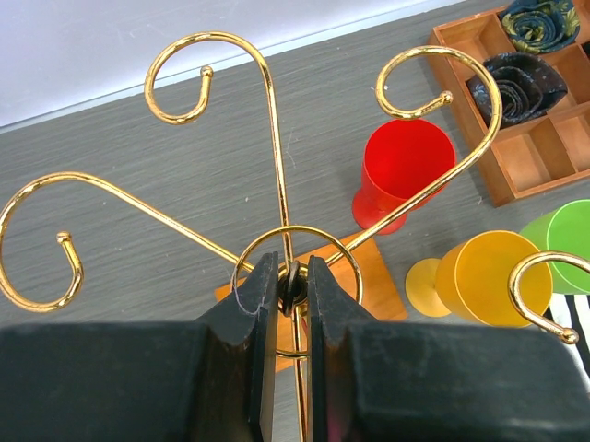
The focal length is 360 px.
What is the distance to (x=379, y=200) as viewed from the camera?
353mm

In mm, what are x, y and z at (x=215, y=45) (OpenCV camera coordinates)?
(-119, -264, 534)

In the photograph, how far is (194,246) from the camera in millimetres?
487

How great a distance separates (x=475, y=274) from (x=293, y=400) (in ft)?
0.853

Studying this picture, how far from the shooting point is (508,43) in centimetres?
48.8

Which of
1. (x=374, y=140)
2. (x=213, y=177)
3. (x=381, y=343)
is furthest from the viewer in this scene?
(x=213, y=177)

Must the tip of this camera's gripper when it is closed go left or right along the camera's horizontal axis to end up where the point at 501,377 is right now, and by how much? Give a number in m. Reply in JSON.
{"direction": "right", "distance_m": 0.021}

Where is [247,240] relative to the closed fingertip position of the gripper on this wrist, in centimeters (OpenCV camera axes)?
(-6.2, 0.7, 33.7)

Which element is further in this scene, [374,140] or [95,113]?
[95,113]

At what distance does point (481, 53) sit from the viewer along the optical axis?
533mm

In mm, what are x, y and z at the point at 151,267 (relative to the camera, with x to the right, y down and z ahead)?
(-192, 60, 483)

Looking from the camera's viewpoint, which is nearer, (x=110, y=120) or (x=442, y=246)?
(x=442, y=246)

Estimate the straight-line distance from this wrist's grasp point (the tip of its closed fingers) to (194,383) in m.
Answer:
0.112

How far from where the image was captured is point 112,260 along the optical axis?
19.17 inches

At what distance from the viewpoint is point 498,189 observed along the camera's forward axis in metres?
0.469

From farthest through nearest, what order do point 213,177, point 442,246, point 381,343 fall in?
point 213,177, point 442,246, point 381,343

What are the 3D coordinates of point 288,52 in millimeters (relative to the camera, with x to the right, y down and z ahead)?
(-11, -260, 549)

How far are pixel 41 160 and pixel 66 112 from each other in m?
0.082

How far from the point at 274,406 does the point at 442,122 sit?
44.4 cm

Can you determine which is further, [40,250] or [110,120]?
[110,120]

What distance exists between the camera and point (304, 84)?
21.11 inches

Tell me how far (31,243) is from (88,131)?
17.9cm

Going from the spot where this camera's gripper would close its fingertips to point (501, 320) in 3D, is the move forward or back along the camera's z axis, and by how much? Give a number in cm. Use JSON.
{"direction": "forward", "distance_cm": 17.4}

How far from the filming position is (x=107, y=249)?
491 mm

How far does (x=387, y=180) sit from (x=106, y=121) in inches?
16.45

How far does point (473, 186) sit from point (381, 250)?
158 millimetres

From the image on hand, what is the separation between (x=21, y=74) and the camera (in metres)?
0.480
